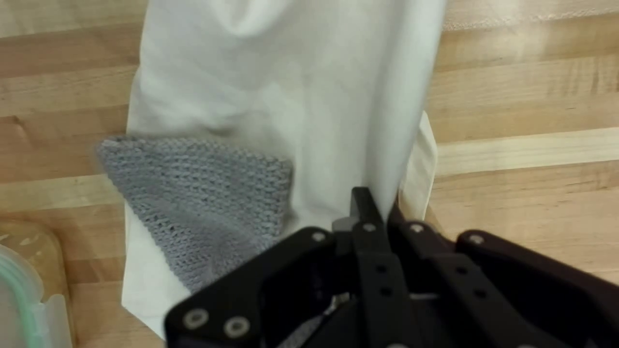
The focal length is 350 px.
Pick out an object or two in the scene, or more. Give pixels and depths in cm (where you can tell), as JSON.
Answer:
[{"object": "grey knitted cloth", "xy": [207, 193], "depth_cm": 24.7}, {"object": "cream cloth tote bag", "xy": [333, 106]}]

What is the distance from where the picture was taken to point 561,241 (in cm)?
30.2

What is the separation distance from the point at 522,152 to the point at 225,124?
0.222 metres

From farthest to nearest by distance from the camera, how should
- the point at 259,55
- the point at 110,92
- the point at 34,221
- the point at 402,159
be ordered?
the point at 34,221, the point at 110,92, the point at 259,55, the point at 402,159

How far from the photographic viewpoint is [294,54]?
21.9 centimetres

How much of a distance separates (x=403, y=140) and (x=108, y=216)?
0.264m

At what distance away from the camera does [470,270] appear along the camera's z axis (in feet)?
0.315

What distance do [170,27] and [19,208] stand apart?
21.7 cm

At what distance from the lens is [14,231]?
28.7 centimetres

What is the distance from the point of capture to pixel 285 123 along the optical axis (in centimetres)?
23.5

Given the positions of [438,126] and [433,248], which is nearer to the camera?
[433,248]

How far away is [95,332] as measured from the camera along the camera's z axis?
0.355 metres

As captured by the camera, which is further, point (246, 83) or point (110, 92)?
point (110, 92)

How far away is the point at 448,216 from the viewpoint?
0.964 ft

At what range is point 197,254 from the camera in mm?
268

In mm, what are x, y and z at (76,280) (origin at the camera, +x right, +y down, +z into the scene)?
(-217, 99, 330)

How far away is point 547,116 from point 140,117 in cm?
28.9

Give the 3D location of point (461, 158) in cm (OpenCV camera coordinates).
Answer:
(11.7, -1.2, 27.3)
